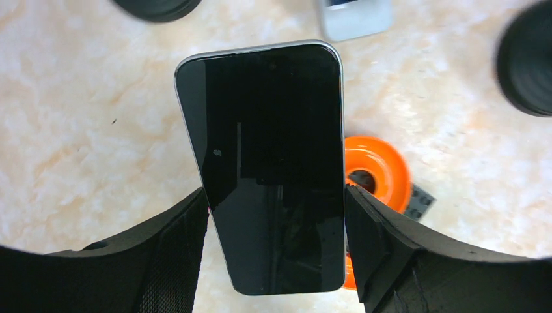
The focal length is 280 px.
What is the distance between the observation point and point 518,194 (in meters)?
0.29

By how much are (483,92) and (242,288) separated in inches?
11.55

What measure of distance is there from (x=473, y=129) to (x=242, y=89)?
0.894 ft

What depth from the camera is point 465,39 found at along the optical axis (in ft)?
0.91

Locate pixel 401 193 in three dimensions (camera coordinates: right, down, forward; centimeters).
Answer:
(11.5, 3.5, 26.5)

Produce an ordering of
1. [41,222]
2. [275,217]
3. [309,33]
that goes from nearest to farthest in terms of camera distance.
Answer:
[275,217]
[309,33]
[41,222]

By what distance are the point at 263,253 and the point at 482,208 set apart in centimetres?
26.3

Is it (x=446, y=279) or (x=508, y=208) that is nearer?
(x=446, y=279)

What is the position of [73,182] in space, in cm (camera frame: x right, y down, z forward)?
(-22.4, 2.8, 30.1)

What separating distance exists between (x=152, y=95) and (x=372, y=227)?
0.26 metres

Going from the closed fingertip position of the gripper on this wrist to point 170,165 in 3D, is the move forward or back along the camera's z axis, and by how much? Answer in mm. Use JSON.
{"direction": "forward", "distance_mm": 148}

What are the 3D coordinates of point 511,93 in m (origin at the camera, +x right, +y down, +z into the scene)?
(0.228, -0.062, 0.275)

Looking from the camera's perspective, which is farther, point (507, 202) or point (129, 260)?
point (507, 202)

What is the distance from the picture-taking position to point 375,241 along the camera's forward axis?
4.11 inches

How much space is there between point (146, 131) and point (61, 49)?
0.12 m

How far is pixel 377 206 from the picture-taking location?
11.5 centimetres

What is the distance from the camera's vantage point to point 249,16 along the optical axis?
279 millimetres

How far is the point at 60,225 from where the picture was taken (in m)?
0.31

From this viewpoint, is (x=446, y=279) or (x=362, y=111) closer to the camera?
(x=446, y=279)

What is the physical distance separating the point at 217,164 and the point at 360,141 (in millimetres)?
166

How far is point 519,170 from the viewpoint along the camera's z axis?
290 millimetres

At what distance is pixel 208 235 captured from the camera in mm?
305

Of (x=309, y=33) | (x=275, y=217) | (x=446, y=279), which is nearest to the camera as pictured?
(x=446, y=279)

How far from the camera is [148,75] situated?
28.7cm

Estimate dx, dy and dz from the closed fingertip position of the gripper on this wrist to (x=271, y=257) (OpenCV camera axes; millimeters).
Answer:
(-5, 38, 9)

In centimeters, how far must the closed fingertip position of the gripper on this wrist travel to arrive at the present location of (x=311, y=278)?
5.8

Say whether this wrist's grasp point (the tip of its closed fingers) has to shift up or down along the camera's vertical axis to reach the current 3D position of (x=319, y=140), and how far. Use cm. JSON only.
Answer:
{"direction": "up", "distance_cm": 2.7}
